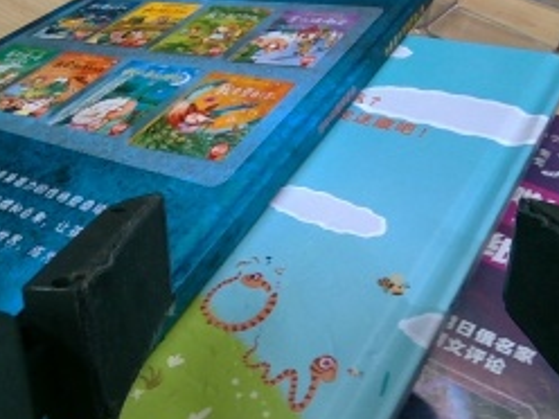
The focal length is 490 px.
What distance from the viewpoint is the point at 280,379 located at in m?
0.107

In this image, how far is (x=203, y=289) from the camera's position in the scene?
5.08 inches

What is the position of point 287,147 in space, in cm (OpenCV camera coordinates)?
(0.3, -2.0, 15.7)

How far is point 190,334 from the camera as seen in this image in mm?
120

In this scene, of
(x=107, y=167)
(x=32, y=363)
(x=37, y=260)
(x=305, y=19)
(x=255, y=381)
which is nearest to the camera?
(x=32, y=363)

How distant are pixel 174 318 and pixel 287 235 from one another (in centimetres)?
3.8

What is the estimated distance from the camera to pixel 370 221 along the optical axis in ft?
0.448

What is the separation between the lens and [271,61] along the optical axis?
0.199m

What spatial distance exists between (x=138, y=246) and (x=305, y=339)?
50mm

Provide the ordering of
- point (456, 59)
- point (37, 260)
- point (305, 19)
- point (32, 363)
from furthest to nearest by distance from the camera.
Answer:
point (305, 19) > point (456, 59) > point (37, 260) > point (32, 363)

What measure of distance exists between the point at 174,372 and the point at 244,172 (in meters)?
0.065

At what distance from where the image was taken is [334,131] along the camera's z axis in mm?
171

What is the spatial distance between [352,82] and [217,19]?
9.4 centimetres

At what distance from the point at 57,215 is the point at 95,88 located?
0.077 meters

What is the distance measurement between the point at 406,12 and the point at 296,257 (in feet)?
0.452

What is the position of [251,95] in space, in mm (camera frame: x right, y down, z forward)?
(-10, -43, 184)

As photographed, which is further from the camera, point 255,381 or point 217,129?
point 217,129

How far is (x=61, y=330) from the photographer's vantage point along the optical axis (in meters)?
0.065

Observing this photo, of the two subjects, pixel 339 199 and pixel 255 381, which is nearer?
pixel 255 381

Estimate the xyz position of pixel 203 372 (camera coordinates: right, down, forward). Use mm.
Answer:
(-17, 37, 112)

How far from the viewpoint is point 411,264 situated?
123 mm

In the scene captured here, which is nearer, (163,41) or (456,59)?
(456,59)

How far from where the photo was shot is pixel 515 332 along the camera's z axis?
0.132 meters
